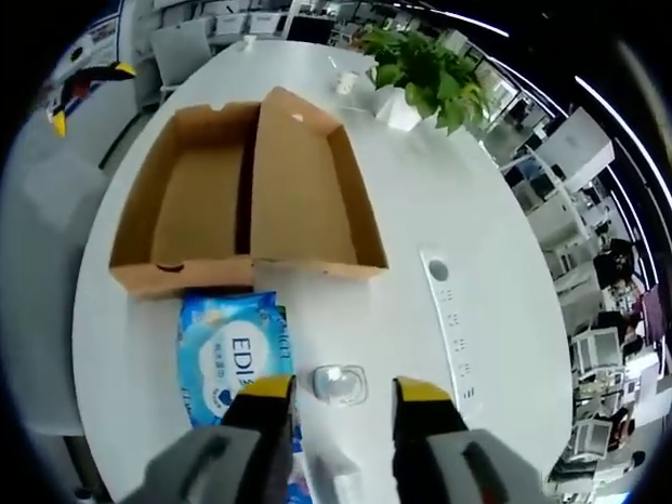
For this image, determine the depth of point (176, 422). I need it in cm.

Around 15.2 cm

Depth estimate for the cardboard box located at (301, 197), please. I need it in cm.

Around 27.2 cm

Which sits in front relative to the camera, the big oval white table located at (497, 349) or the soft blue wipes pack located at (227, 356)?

The soft blue wipes pack

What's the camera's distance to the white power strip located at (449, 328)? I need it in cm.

Around 30.7 cm

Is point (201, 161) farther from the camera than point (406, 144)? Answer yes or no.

No

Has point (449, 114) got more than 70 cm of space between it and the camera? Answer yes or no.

No

